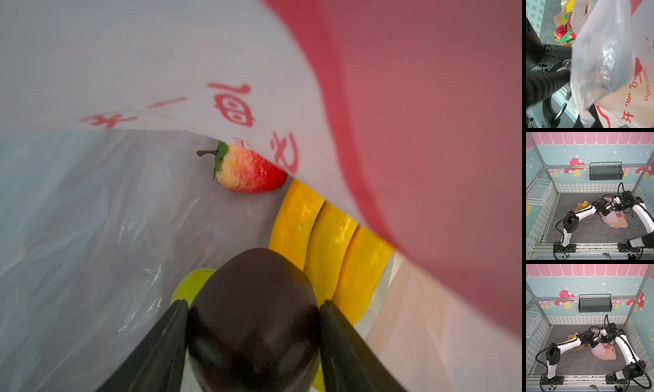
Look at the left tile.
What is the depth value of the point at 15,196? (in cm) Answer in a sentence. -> The point at 15,196 appears at a camera distance of 21.4 cm.
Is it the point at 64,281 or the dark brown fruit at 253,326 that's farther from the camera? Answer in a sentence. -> For the point at 64,281 versus the dark brown fruit at 253,326, the deeper object is the point at 64,281.
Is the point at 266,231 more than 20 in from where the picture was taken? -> No
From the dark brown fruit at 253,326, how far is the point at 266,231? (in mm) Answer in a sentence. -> Measured in 3D, the distance from the dark brown fruit at 253,326 to the point at 266,231 is 146 mm.
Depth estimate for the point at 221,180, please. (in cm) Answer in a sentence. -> The point at 221,180 sits 20.6 cm from the camera.
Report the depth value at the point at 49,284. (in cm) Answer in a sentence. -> The range from the camera to the point at 49,284 is 20.0 cm.
